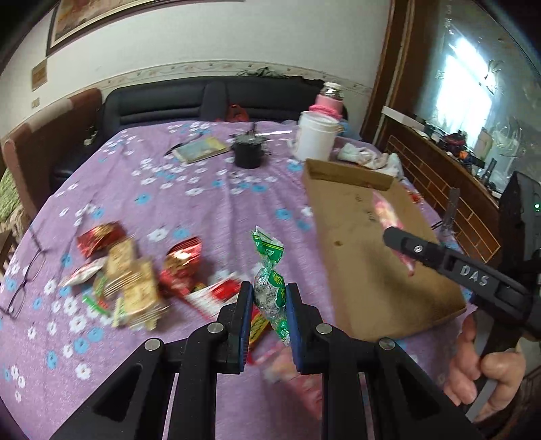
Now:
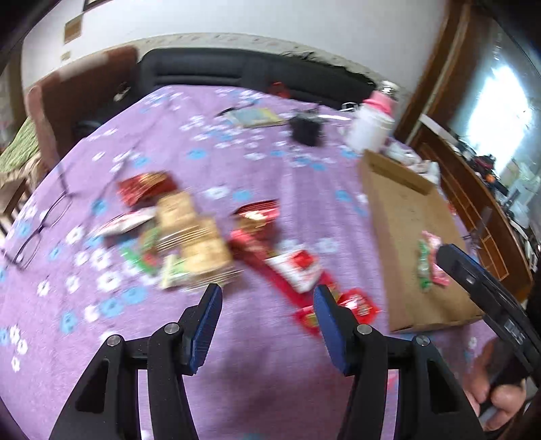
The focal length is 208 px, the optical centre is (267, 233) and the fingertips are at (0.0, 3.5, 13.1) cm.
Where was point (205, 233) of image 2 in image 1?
[138, 277]
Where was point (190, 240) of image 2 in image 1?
[127, 285]
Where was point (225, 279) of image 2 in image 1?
[155, 315]
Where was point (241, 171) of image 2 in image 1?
[181, 209]
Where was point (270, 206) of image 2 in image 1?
[194, 243]
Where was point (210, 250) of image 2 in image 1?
[141, 292]
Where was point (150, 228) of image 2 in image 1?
[100, 277]
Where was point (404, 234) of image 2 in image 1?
[358, 239]
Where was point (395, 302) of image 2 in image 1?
[340, 316]
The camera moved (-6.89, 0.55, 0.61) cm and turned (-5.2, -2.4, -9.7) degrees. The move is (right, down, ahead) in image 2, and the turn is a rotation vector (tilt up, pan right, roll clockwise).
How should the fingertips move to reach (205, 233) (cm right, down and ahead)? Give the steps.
Same point in image 1: (138, 277)
Lens distortion: too large to triangulate
Depth by eye ~ 17.9 cm
Right of the camera ~ -5.5 cm
Down from the camera ~ 0.0 cm
Offset = (right, down, depth) - fingertips = (-5.5, 0.0, 17.9) - (0.0, 3.5, 13.1) = (-5.5, -3.5, 4.8) cm
Would closing now pinch that exact spot? no
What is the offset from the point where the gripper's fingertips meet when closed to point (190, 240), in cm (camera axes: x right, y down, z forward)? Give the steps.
Same point in image 1: (127, 285)
Lens distortion: too large to triangulate
Depth by eye ~ 17.0 cm
Right of the camera ~ -6.6 cm
Down from the camera ~ 0.6 cm
Offset = (right, down, depth) - fingertips = (-6.6, 0.6, 17.0) - (0.0, 3.5, 13.1) = (-6.6, -2.9, 3.9) cm
Would closing now pinch that exact spot? no
